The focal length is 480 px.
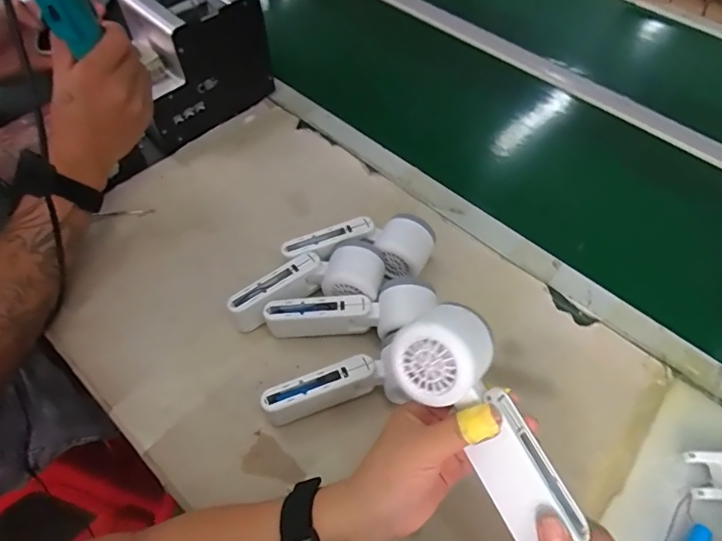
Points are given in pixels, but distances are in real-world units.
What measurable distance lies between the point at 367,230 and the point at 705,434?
0.372 meters

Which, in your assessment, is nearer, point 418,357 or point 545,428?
point 418,357

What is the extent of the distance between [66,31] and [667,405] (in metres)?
0.636

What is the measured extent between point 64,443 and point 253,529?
0.407 meters

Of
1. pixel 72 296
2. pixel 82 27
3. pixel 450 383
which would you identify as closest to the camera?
pixel 450 383

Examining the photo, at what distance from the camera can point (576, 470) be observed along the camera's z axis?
0.422m

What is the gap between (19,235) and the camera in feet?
1.506

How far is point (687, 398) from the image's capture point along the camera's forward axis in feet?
1.473

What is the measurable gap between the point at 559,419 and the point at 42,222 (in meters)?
0.524

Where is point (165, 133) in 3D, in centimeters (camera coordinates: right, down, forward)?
(-24.0, -16.8, 60.2)

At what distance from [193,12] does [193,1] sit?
0.055ft

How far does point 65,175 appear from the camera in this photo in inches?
18.79

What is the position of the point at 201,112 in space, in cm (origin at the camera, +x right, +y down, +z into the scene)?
(-20.1, -20.0, 61.8)

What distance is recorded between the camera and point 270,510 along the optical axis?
1.115 ft

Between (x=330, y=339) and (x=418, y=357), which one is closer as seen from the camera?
(x=418, y=357)

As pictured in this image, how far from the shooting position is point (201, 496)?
40.2 cm

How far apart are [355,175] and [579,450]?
39.1cm

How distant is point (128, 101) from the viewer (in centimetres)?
47.0

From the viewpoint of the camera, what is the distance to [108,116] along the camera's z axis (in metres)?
0.464

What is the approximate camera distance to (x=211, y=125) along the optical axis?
64.3 centimetres

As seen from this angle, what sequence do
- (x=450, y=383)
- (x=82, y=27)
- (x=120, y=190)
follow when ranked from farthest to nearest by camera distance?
(x=120, y=190), (x=82, y=27), (x=450, y=383)

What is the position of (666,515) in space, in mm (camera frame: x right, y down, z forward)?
(255, 205, 394)

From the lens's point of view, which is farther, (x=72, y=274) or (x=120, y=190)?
(x=120, y=190)
